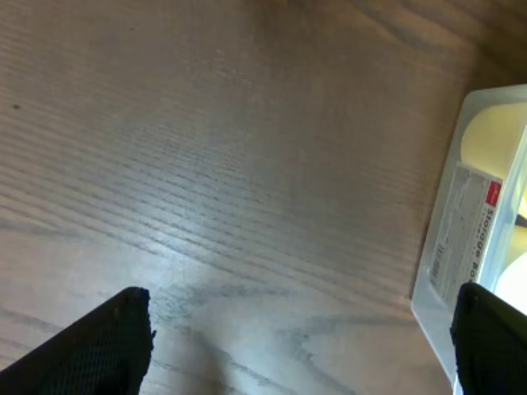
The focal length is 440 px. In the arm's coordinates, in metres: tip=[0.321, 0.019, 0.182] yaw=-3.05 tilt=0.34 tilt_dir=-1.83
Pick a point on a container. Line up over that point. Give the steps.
Container: at (473, 217)
Spot straight below the gripper: (255, 165)
Offset right in the picture: about 0.114 m
Offset up in the picture: about -0.019 m
Picture right, in the arm's axes = (cos(yaw), sin(yaw)) = (cos(-3.05), sin(-3.05)) = (-0.996, -0.091)
Picture up, in the arm's axes = (-sin(yaw), cos(yaw)) = (0.091, -0.996)
Move = offset right * picture right + offset up * picture up = 0.114 * (-0.996, -0.091) + (-0.019) * (0.091, -0.996) = (-0.115, 0.009) m
Goal = tip + move = (0.321, 0.019) + (-0.115, 0.009) = (0.206, 0.028) m
Length of the move = sqrt((-0.115)^2 + 0.009^2) = 0.115 m
Lined up before moving (within 0.02 m)? 0.115 >= 0.02, so no
